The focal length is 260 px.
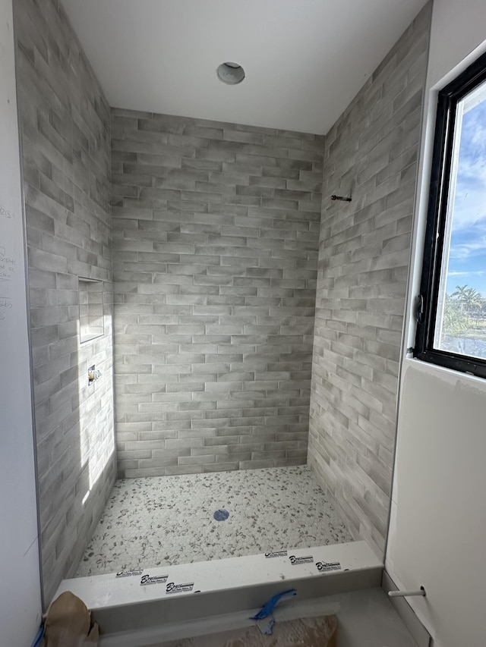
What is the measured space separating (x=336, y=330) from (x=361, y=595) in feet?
4.71

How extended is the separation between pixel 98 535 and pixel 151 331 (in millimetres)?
1295

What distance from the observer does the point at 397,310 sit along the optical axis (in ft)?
4.28

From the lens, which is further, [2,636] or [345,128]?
[345,128]

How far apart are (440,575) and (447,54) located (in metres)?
2.07

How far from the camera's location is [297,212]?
2.11 m

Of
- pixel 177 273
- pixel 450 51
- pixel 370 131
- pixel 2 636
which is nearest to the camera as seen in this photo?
pixel 2 636

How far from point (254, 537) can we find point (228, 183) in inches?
93.8

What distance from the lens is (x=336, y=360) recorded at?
1.88 m

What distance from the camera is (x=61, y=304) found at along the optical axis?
1.24 meters

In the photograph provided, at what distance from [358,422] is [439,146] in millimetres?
1441

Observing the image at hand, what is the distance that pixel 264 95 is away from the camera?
5.55 feet

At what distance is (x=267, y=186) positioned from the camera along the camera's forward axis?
2.04 metres

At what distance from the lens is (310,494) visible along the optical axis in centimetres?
197

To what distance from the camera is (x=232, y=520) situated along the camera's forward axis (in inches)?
67.3

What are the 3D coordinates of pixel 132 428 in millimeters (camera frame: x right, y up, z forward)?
(-862, -818, 2066)

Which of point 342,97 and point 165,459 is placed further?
point 165,459

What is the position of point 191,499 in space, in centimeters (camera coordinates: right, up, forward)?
(-37, -126, 189)

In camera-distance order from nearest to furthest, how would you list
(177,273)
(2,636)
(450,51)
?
(2,636), (450,51), (177,273)

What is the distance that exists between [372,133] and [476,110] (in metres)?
0.57

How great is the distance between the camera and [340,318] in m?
1.83

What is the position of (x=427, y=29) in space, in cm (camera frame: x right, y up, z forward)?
(80, 128, 115)

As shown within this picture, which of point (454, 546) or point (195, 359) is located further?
point (195, 359)
